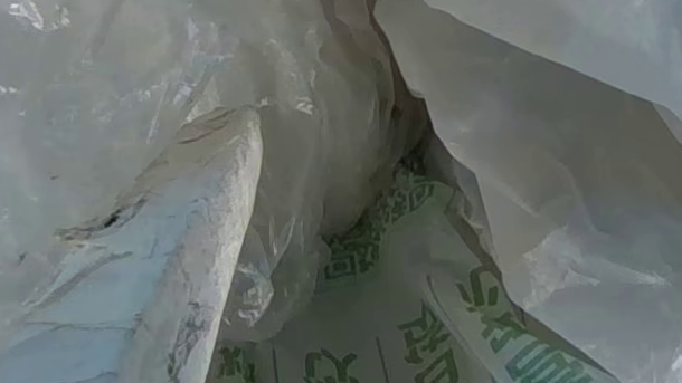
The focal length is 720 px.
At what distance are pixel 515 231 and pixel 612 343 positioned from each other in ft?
0.108

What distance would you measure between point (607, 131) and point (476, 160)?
32 millimetres

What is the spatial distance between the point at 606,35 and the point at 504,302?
0.264 ft

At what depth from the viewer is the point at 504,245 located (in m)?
0.166

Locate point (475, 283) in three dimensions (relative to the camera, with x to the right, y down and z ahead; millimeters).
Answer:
(35, 24, 187)

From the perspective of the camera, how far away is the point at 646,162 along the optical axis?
0.476 ft

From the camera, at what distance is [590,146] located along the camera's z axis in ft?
0.505

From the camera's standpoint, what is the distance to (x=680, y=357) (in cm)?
14.2

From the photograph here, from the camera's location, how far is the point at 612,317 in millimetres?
151

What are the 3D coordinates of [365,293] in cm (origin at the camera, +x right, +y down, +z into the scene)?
(0.8, 3.0, 21.8)

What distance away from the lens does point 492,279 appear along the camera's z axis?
18.4 cm

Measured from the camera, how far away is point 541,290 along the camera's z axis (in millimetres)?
161

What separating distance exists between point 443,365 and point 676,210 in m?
0.074

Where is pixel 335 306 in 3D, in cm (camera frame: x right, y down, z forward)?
(-0.1, 3.4, 22.0)

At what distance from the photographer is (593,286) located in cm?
15.4

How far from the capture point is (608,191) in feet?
0.498
